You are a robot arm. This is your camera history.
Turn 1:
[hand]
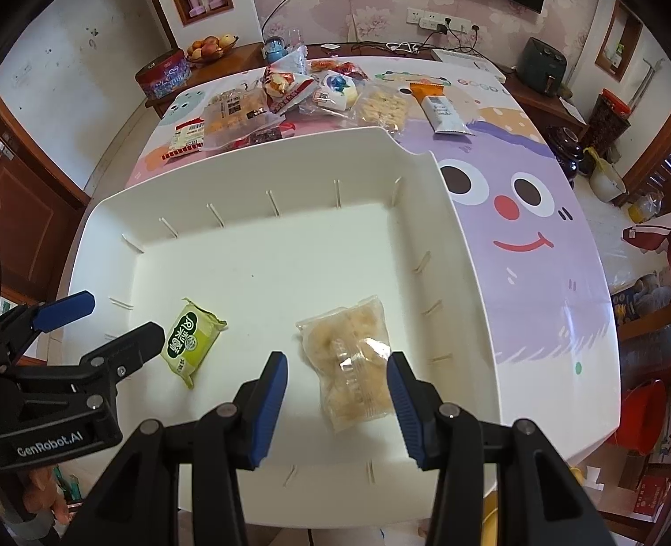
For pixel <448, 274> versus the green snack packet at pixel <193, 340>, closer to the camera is pixel <448, 274>.
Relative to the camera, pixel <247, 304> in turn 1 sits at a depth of 22.5 cm.
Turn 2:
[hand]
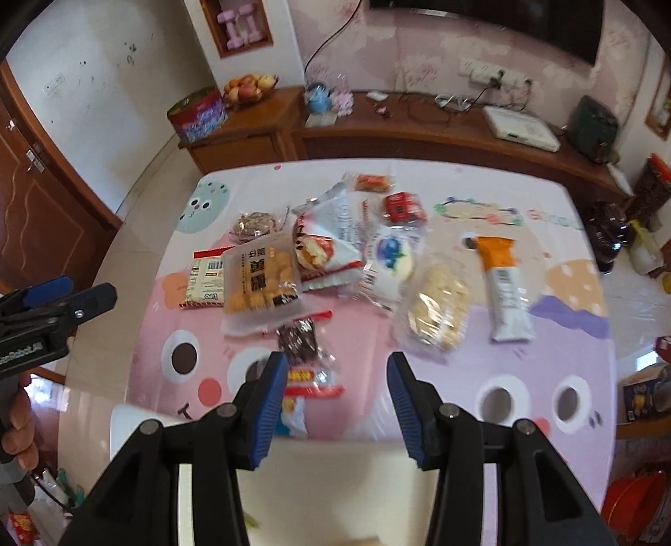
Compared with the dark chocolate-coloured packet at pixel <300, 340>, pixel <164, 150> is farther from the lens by 158.7 cm.
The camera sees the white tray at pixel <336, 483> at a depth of 19.9 cm.
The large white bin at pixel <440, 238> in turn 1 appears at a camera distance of 16.7 cm.
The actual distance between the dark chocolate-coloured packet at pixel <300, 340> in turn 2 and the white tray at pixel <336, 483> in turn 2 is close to 14.8 cm.
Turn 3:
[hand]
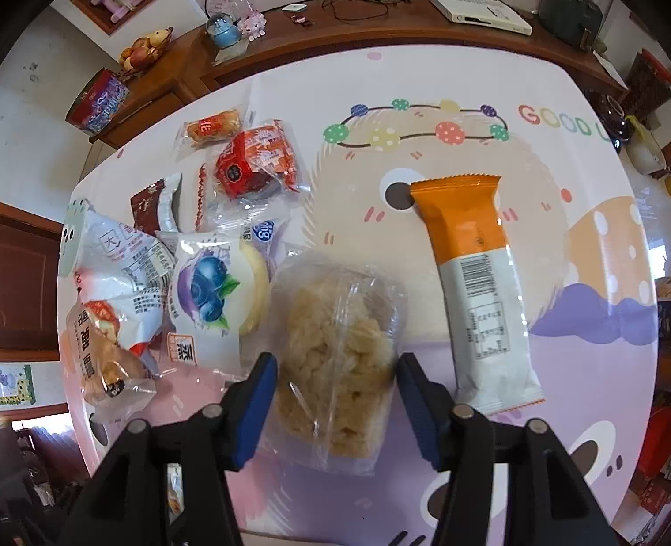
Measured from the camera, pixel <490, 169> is 14.2 cm away.
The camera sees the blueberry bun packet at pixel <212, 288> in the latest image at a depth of 12.3 cm.
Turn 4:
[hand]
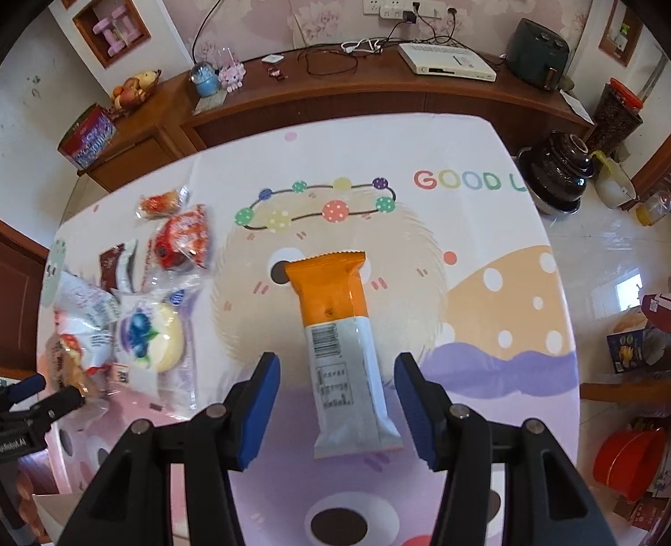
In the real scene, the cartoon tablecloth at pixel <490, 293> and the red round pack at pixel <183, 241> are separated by 22.9 cm, point to point.
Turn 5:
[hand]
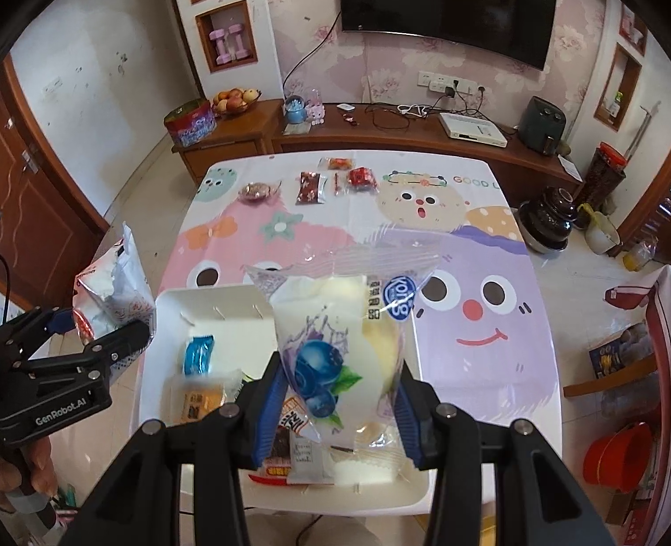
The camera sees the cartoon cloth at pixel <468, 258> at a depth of 40.1 cm.
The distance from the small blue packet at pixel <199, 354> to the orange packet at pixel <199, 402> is 7.6 cm.
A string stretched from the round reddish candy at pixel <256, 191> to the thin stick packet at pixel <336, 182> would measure 15.4 cm.
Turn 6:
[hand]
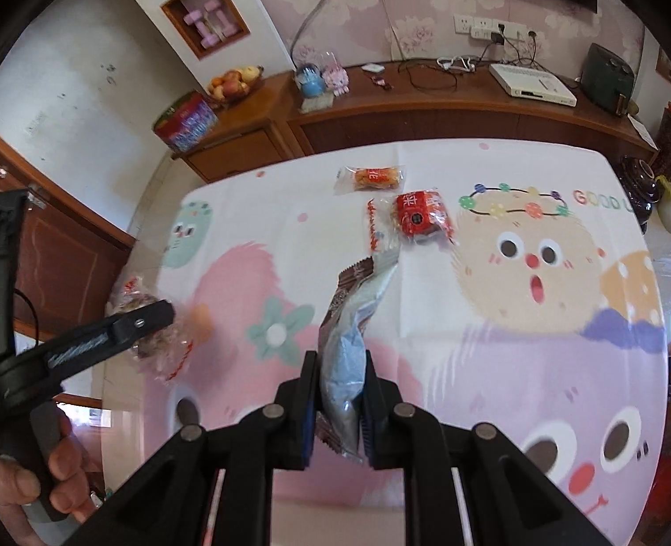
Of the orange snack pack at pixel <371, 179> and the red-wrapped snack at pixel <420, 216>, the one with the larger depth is the orange snack pack.
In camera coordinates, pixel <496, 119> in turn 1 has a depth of 31.0 cm.
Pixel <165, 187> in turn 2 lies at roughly 163.6 cm from the camera.
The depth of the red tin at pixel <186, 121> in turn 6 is 76.4 cm.
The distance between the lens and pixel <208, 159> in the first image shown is 18.2 cm.
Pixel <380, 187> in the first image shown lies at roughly 23.3 cm from the camera.
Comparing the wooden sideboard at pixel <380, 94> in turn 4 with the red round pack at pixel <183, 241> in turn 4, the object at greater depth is the wooden sideboard.
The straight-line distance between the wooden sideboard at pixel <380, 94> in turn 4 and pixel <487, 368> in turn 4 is 89.7 cm.
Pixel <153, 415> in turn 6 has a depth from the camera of 25.7 cm.
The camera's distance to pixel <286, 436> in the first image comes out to 18.0 cm.
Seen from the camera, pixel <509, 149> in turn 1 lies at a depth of 28.3 cm.
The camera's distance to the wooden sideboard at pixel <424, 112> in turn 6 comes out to 80.7 cm.
